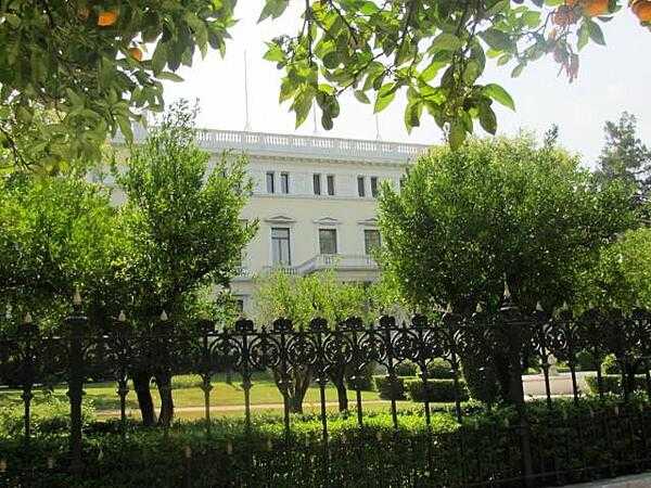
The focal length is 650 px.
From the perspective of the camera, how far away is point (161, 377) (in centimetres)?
589

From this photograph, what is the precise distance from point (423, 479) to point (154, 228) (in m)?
8.49

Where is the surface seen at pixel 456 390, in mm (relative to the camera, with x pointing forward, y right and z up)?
(6414, 1295, -1457)

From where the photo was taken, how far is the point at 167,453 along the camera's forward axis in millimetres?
5727

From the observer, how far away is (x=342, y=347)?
625 cm

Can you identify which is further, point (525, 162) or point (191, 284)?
point (525, 162)

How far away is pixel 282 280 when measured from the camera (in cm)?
2430

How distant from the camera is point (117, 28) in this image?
3.51m

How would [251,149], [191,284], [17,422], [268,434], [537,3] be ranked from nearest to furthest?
[537,3]
[268,434]
[17,422]
[191,284]
[251,149]

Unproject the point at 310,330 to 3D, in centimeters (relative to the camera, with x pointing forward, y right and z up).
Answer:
(609, -14, -81)

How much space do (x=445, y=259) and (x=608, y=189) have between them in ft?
19.0

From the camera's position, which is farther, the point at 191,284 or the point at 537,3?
the point at 191,284

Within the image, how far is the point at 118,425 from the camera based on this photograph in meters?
10.5

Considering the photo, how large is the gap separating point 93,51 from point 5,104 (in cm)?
203

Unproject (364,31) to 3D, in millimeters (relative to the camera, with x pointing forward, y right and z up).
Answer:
(4152, 247, 1361)

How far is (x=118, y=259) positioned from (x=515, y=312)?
27.6 ft

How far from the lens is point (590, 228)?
18.2 m

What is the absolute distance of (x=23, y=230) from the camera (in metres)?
12.0

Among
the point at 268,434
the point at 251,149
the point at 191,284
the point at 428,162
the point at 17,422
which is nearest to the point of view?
the point at 268,434

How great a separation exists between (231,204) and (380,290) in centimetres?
793

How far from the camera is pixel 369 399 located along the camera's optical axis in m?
24.8

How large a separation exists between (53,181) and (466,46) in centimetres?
1061

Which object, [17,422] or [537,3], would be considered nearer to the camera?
[537,3]
